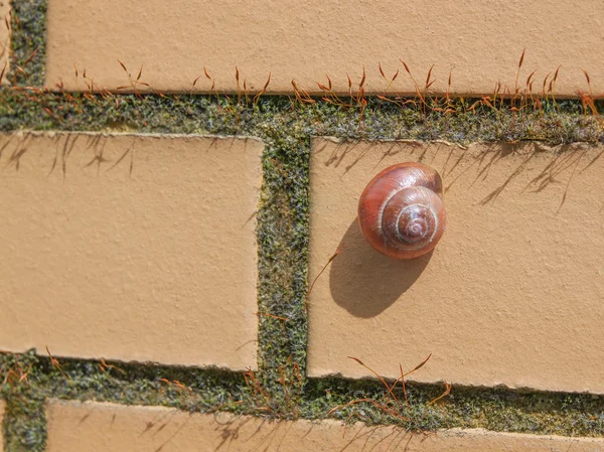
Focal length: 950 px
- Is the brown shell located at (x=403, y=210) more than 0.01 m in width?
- yes
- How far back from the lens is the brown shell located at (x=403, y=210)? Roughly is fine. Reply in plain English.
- Estimated at 0.22 m.
